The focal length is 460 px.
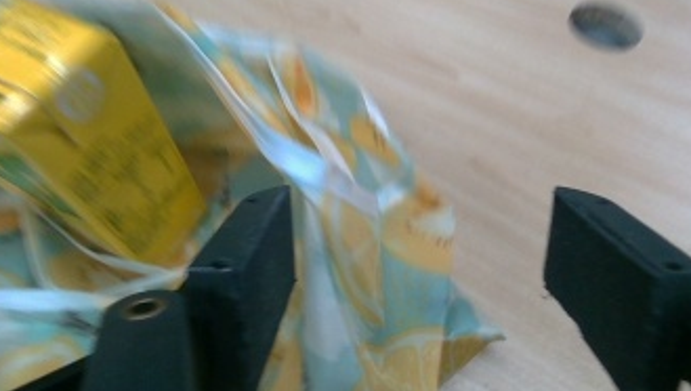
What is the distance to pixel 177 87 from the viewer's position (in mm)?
186

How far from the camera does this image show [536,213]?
0.734 ft

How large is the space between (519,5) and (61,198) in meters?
0.297

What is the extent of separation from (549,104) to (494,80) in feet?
0.116

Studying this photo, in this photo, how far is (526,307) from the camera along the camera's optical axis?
19.9cm

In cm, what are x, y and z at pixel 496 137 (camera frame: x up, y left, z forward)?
(3.2, -8.5, 24.9)

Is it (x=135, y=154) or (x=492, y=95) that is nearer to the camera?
(x=135, y=154)

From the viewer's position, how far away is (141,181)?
0.578 ft

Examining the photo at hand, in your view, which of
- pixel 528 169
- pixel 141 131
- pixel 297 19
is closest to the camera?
pixel 141 131

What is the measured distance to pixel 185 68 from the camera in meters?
0.177

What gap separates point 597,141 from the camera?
0.247 meters

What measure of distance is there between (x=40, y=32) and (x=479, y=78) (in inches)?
8.60

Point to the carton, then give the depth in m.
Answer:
[74, 135], 0.142 m

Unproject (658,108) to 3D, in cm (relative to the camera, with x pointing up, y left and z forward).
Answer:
(5.3, -18.9, 25.9)

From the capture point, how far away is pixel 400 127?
0.832 feet

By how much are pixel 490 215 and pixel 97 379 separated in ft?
0.644

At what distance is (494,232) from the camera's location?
0.219m

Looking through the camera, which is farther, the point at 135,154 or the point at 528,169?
the point at 528,169
